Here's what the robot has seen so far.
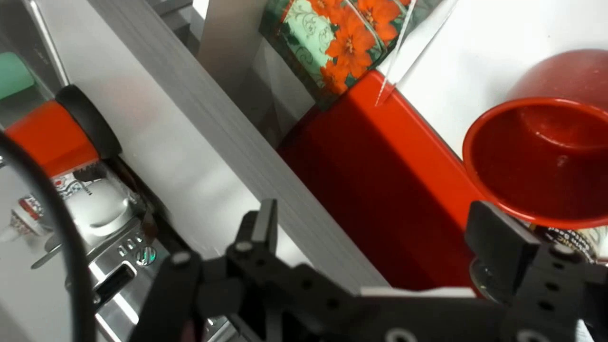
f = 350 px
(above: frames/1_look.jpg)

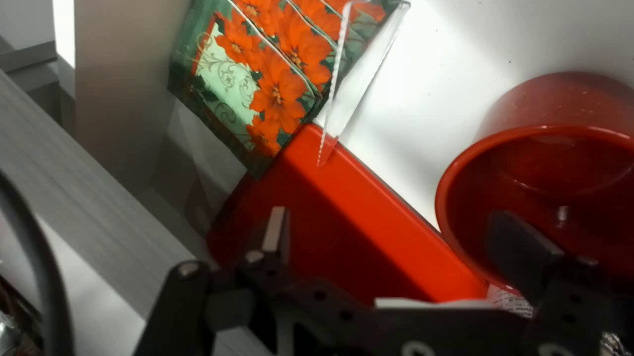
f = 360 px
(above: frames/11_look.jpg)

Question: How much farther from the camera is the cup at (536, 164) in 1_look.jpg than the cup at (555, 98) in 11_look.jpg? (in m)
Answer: 0.113

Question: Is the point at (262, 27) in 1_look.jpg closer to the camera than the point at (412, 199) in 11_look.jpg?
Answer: no

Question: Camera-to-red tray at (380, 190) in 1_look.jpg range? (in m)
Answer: 0.439

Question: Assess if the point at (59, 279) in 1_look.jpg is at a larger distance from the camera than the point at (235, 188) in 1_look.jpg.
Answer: yes

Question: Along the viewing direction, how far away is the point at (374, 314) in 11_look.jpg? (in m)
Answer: 0.086

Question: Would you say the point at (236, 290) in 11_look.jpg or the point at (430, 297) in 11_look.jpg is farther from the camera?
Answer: point at (430, 297) in 11_look.jpg

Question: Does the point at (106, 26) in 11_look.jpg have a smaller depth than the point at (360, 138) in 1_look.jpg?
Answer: yes

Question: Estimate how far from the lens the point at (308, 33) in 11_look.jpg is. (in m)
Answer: 0.232

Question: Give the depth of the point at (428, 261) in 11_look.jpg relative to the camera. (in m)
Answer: 0.298

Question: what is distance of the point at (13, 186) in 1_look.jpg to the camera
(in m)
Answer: 0.717

